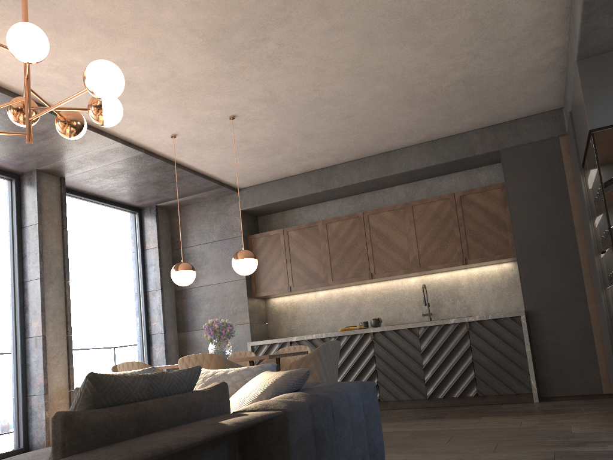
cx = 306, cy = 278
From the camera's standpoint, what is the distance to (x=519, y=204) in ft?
18.8

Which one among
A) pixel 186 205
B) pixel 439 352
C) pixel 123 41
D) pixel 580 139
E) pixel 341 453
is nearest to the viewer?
pixel 341 453

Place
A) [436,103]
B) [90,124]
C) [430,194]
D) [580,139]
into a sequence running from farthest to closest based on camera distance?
[430,194], [436,103], [90,124], [580,139]

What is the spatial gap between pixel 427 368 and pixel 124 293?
13.2 ft

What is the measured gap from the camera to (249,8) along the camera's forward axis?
351cm

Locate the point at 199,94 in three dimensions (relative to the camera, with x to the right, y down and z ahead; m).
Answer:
(-0.93, -1.59, 4.58)

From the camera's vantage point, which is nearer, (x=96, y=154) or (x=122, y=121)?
(x=122, y=121)

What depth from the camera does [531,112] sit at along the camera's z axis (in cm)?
570

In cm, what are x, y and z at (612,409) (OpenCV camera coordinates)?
(264, 113, 456)

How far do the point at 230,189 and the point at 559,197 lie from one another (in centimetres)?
401

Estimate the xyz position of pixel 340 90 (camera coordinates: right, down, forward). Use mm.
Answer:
(310, -1696, 4764)

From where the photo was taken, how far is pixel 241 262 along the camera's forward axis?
477 centimetres

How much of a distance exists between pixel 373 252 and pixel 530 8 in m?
3.27

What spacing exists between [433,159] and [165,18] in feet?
11.9

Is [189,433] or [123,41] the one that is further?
[123,41]

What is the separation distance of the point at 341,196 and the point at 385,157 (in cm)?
90

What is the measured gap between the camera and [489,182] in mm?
6374

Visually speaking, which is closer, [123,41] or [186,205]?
[123,41]

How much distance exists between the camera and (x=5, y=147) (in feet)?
16.8

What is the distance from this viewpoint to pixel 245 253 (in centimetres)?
480

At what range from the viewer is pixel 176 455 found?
1691 mm

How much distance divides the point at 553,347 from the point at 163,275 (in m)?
5.03

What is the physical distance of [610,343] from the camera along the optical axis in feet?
15.4
